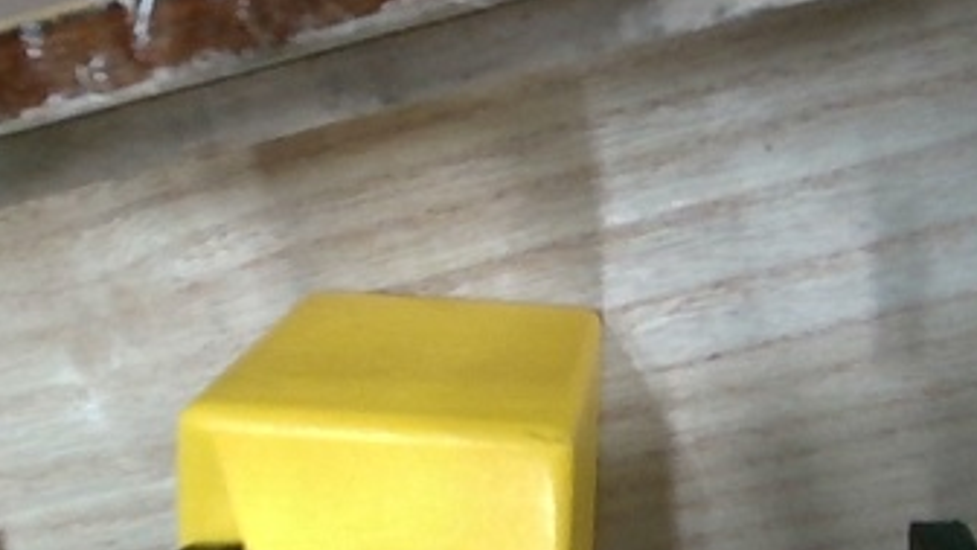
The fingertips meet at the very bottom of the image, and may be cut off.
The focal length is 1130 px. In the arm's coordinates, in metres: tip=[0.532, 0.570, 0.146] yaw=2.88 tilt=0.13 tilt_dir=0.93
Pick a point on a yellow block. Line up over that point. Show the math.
Yellow block: pixel (399, 525)
Spot straight below the gripper: (578, 545)
Gap right in the image ≈ -0.019 m
Gap up in the image ≈ 0.017 m
Image right, in the arm's axes = (cos(yaw), sin(yaw)) = (cos(2.88), sin(2.88)) = (-0.966, 0.259)
Image up, in the arm's axes = (-sin(yaw), cos(yaw)) = (-0.259, -0.966)
Move = gap right * image right + gap up * image up = -0.019 * (-0.966, 0.259) + 0.017 * (-0.259, -0.966) = (0.014, -0.021) m
New position = tip + move = (0.532, 0.570) + (0.014, -0.021) = (0.546, 0.549) m
Length of the move = sqrt(0.014^2 + (-0.021)^2) = 0.025 m
Lined up already (within 0.02 m)? 0.025 >= 0.02, so no
